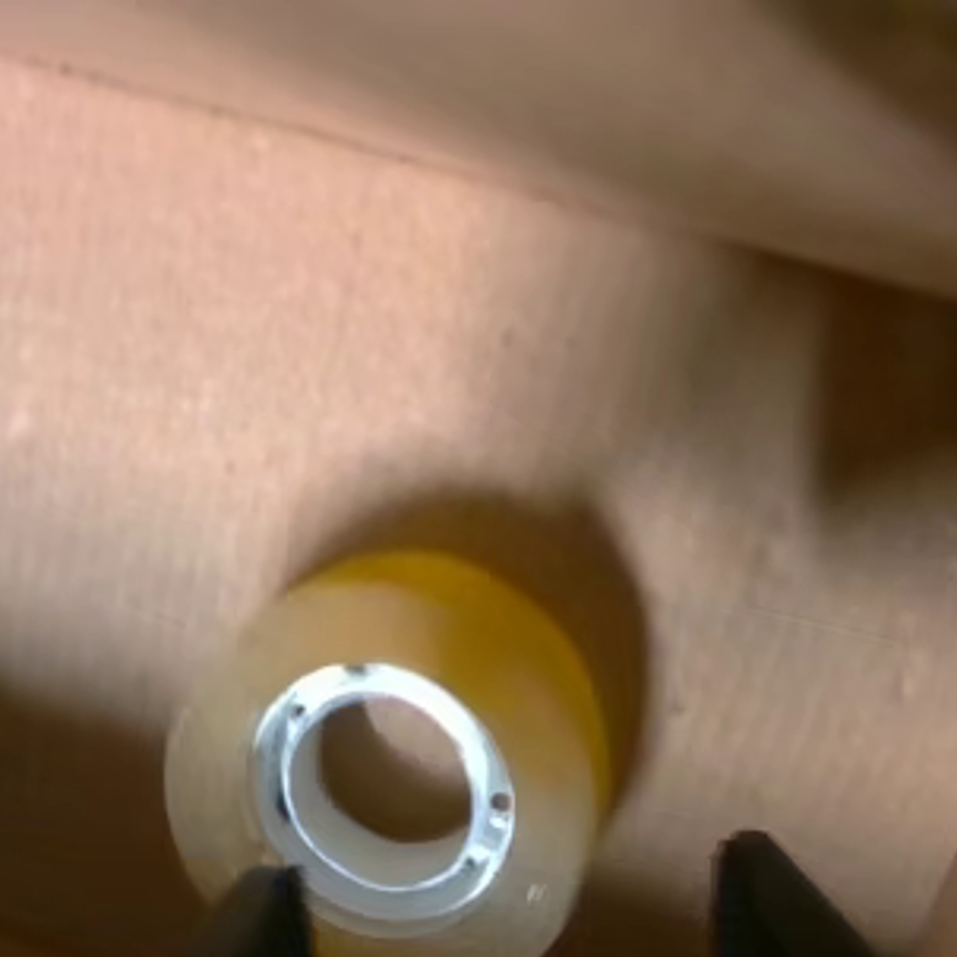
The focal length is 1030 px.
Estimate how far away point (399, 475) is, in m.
0.134
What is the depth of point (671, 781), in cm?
14.0
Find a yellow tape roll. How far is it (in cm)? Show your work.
Position in the image: (409, 630)
Edges: (240, 643), (568, 912)
Apparent size = sqrt((568 - 240)^2 + (912 - 643)^2) = 424 px
Physical size: about 5.3 cm
Depth = focal length * physical size / apparent size = 1030 * 5.3 / 424 = 12.9 cm
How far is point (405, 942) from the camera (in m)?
0.133
